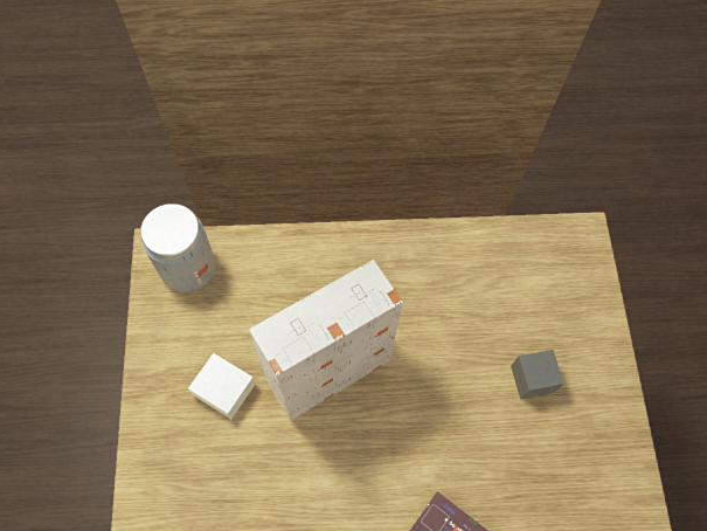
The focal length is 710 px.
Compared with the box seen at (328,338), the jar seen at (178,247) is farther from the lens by 156 millimeters.
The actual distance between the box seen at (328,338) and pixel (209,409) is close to 279 millimeters.
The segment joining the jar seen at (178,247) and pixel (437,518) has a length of 483 millimeters.
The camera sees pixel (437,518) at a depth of 885 millimeters.
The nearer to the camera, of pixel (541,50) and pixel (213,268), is pixel (213,268).
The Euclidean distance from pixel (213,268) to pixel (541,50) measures 667 millimeters.
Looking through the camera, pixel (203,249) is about 959 millimeters away.
